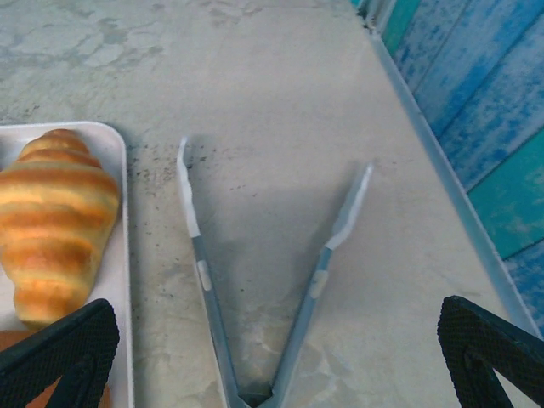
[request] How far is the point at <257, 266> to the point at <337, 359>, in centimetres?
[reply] about 8.5 centimetres
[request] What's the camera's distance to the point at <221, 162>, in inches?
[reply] about 11.6 inches
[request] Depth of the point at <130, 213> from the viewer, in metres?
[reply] about 0.257 metres
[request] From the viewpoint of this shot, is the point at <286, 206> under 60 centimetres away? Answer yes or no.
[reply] yes
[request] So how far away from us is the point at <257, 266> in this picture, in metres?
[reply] about 0.251 metres
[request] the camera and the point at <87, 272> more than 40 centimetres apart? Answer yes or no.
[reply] no
